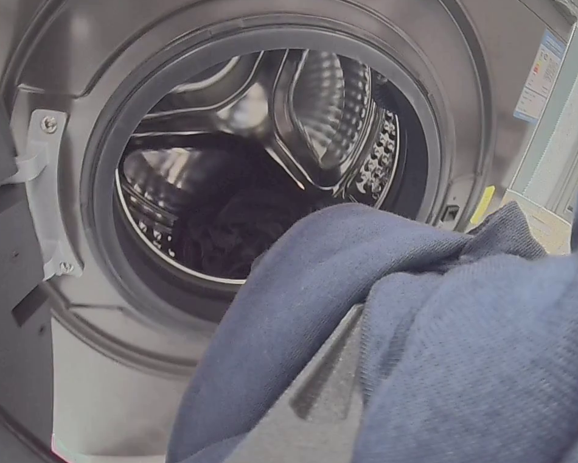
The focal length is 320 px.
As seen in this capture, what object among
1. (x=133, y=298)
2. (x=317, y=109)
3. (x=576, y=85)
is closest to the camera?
(x=133, y=298)

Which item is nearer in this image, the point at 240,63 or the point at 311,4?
the point at 311,4

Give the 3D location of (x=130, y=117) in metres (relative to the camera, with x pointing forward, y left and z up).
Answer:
(0.191, 0.103, 0.064)

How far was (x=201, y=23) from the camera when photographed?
16.6 centimetres

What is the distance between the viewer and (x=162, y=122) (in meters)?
0.47

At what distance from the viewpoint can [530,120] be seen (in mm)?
285

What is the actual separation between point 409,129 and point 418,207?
0.292 ft

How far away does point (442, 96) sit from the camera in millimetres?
239

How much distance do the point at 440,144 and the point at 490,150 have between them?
8.2cm

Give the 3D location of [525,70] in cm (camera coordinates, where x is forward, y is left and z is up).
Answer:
(23.4, -24.1, 16.1)

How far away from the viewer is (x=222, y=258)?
1.404 ft

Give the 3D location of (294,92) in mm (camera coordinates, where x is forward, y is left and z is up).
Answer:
(497, 0, 225)

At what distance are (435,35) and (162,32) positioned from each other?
7.90 inches

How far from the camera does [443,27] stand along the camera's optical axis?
0.633ft

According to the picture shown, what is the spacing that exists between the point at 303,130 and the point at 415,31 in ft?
1.17

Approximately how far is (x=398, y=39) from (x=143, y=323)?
12.99 inches

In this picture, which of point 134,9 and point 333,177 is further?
point 333,177

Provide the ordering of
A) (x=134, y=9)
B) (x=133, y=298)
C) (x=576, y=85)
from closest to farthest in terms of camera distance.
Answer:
(x=134, y=9) < (x=133, y=298) < (x=576, y=85)

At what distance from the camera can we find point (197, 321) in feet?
1.09

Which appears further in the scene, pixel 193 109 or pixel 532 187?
pixel 532 187

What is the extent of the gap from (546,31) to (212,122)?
1.573ft

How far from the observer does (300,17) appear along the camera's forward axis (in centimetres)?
17.3

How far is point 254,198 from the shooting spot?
1.581 feet
